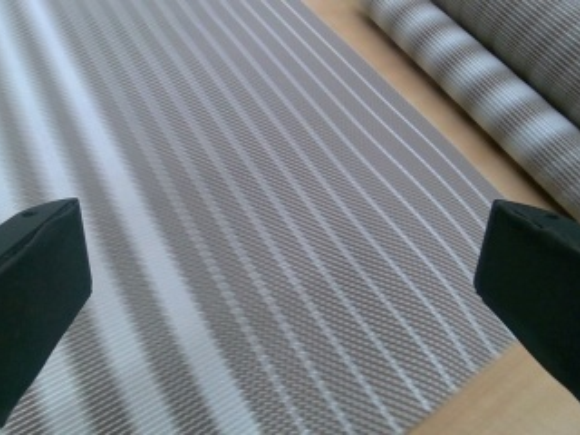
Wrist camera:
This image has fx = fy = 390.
Q: how far away is point (116, 229) from the camera in this shot
(A) 0.155 meters (B) 0.088 meters (C) 0.273 meters
A: A
Q: What's the depth of point (156, 390) in this frame?
(A) 0.435 meters (B) 0.288 meters (C) 0.127 meters (D) 0.191 meters
A: C
Q: dist point (116, 229) to point (512, 236)?
(A) 0.064 meters (B) 0.136 meters
A: B
Q: depth from camera for point (512, 236)
(A) 0.083 meters (B) 0.040 meters
A: A
